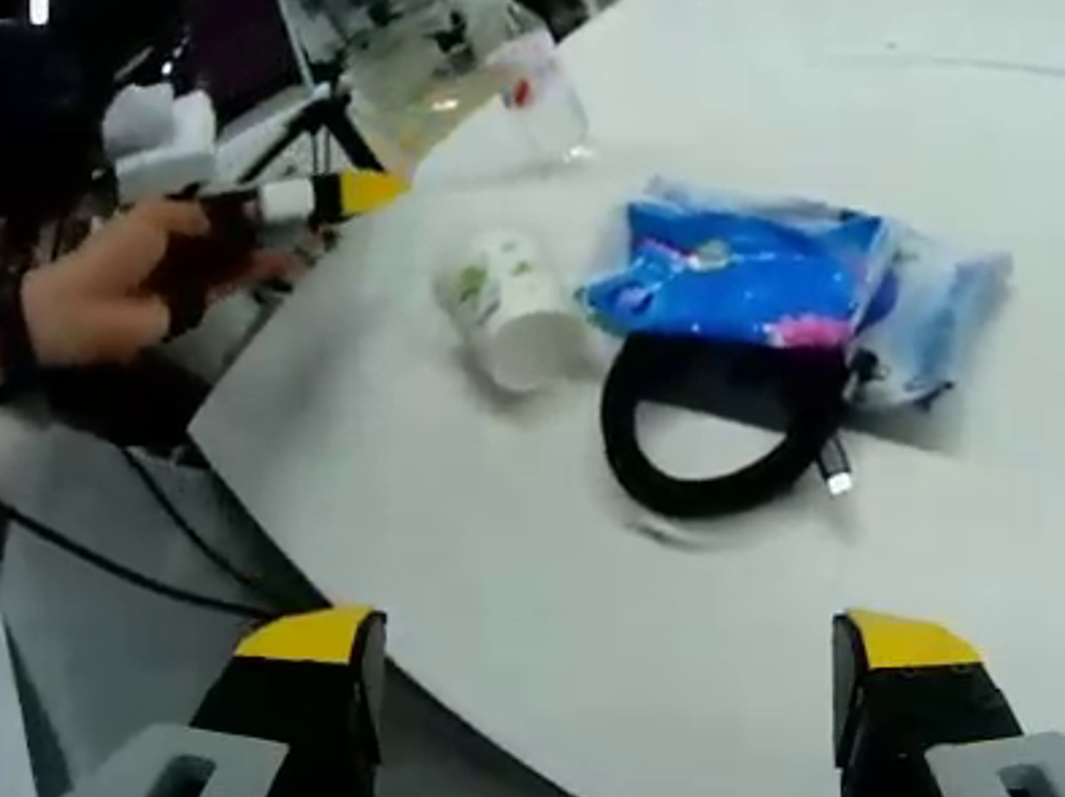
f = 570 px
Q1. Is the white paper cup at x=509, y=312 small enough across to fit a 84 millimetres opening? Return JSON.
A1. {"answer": true}

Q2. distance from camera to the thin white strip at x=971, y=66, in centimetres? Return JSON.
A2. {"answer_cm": 37.5}

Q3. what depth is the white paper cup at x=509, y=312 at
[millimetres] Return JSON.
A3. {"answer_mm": 279}

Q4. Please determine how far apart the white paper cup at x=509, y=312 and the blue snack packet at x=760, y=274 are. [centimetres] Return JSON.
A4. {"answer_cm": 12.1}

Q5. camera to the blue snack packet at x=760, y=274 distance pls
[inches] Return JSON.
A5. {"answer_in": 9.9}

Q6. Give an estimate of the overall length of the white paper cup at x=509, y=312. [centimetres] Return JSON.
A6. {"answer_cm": 9.1}

